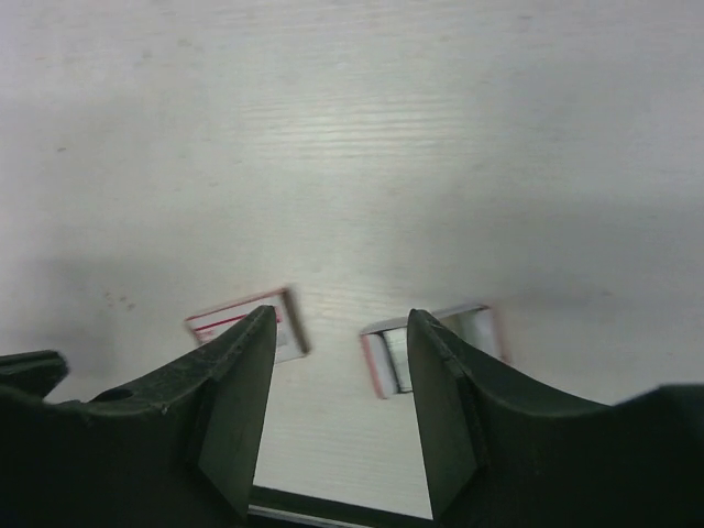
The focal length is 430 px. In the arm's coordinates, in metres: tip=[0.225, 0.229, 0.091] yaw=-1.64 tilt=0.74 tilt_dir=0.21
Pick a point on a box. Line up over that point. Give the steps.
Box: pixel (209, 323)
Going straight down, the gripper lands at: (384, 270)
Gap right in the picture ≈ -0.106 m
Gap up in the picture ≈ -0.036 m
Picture right, in the arm's axes = (cos(yaw), sin(yaw)) = (cos(-1.64), sin(-1.64)) = (-0.069, -0.998)
Picture up, in the arm's axes = (-sin(yaw), cos(yaw)) = (0.998, -0.069)
Move = gap right × picture right + gap up × picture up = -0.106 × (-0.069, -0.998) + (-0.036) × (0.998, -0.069) = (-0.029, 0.108) m
New position = tip + move = (0.225, 0.229) + (-0.029, 0.108) = (0.196, 0.337) m
Distance to move = √((-0.029)² + 0.108²) = 0.112 m
Lined up before the move (within 0.02 m)? 0.112 ≥ 0.02, so no
